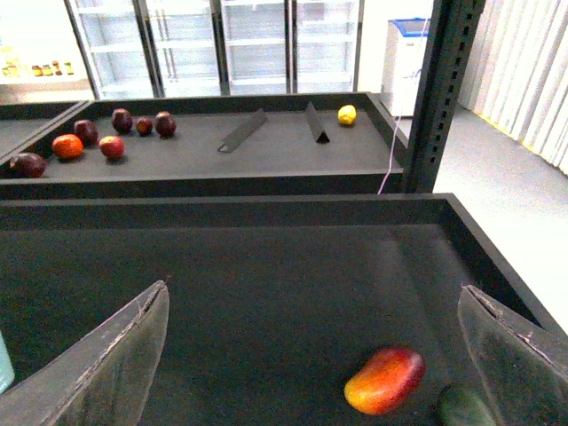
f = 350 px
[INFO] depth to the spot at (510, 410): 8.1 cm.
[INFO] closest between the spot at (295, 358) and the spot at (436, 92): The spot at (295, 358).
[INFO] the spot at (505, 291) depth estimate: 57.5 cm.
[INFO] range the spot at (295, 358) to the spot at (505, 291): 36.0 cm.
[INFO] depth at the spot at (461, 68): 67.3 cm.
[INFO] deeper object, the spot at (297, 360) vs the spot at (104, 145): The spot at (104, 145).
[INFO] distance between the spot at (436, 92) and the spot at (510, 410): 73.8 cm.
